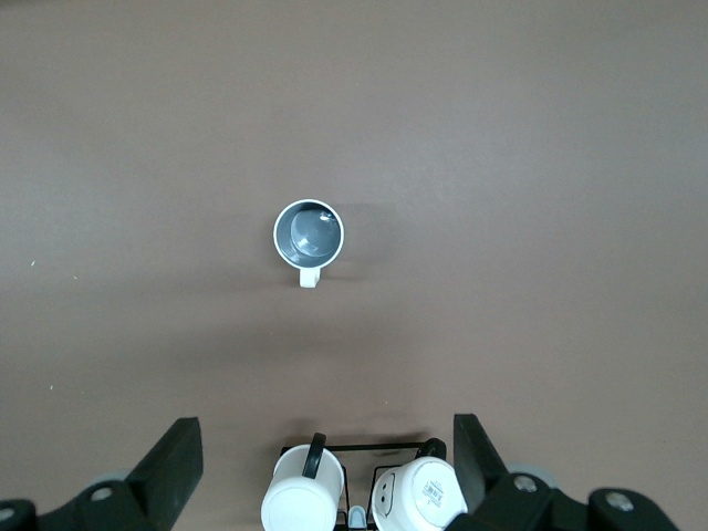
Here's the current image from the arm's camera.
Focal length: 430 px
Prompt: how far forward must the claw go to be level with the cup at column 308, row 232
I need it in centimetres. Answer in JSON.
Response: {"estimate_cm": 43.8}

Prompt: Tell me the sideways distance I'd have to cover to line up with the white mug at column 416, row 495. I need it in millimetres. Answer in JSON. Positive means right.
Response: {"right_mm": 79}

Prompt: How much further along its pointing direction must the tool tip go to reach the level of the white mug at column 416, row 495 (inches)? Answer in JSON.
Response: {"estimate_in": 11.1}

